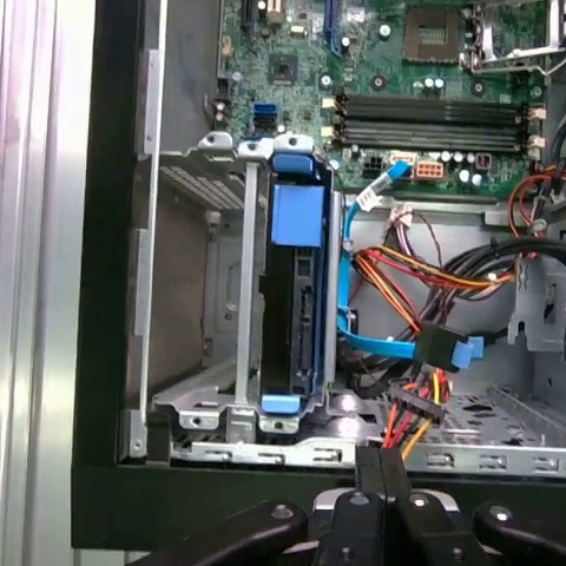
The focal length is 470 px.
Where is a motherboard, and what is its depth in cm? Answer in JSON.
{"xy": [372, 77], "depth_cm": 35.1}
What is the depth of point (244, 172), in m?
0.238
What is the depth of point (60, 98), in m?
0.368
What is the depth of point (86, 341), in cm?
18.9
